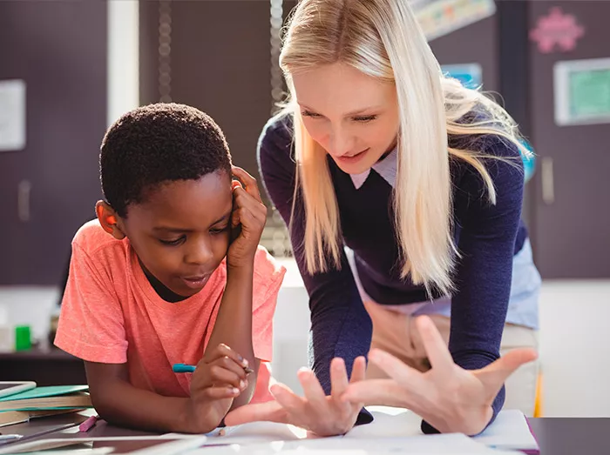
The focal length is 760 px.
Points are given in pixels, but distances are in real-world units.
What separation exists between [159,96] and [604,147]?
209 centimetres

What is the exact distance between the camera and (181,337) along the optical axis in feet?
3.65

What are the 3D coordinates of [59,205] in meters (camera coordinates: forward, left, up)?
(3.66, 1.19, 0.11)

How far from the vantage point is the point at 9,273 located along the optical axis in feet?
12.2

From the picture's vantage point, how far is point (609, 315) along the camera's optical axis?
10.2ft

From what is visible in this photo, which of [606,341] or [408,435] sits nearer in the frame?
[408,435]

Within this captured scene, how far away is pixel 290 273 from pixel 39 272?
1.40 metres

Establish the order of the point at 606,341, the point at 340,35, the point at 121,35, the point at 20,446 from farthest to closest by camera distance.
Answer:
the point at 121,35 → the point at 606,341 → the point at 340,35 → the point at 20,446

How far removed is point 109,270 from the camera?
1097mm

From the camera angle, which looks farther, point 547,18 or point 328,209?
point 547,18

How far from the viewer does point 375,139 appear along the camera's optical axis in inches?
43.2

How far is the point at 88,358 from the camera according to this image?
3.35 ft

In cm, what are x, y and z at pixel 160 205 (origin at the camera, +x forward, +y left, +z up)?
(97, 19, 3)

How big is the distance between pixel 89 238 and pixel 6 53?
2979 mm

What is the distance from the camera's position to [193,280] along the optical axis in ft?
3.38

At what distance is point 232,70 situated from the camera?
3.68 m

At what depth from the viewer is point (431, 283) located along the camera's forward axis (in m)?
1.30

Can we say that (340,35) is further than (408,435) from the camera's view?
Yes

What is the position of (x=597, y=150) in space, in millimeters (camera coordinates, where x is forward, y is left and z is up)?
(3195, -1236, 324)

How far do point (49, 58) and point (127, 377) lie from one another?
2983mm

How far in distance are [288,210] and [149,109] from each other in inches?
15.0

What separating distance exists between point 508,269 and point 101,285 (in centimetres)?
59

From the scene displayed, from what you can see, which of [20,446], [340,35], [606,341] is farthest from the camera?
[606,341]
